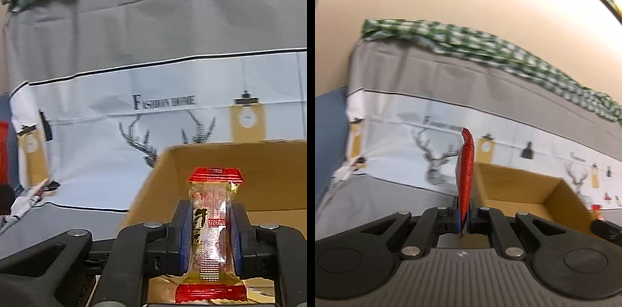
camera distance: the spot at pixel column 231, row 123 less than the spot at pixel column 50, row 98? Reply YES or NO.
YES.
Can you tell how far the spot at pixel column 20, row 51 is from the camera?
Approx. 0.669 metres.
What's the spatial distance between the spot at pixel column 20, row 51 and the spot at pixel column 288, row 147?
Approx. 0.564 metres.
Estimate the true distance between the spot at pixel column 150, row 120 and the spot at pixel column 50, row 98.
Approx. 0.226 metres.
